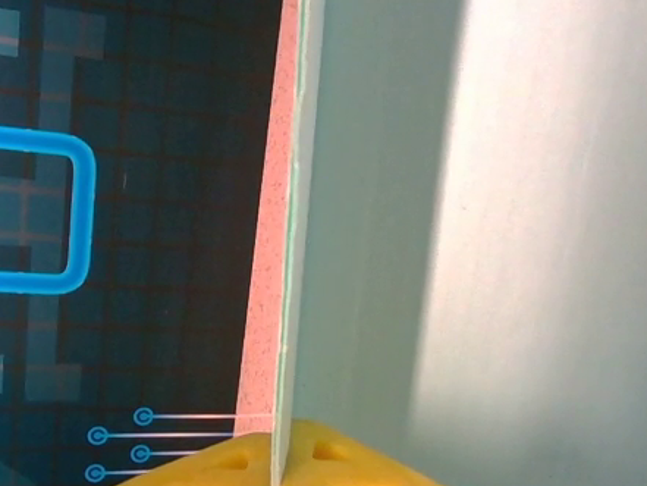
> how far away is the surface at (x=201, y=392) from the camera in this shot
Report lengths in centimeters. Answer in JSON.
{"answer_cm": 51.7}
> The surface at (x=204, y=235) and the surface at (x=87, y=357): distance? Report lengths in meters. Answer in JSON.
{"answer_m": 0.147}
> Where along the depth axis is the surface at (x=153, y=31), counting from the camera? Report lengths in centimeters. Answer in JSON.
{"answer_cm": 45.0}
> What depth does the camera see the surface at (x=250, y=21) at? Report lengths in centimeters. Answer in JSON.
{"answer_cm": 47.5}
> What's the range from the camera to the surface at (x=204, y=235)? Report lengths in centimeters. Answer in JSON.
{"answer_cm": 49.3}
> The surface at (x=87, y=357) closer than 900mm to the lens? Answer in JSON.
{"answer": true}
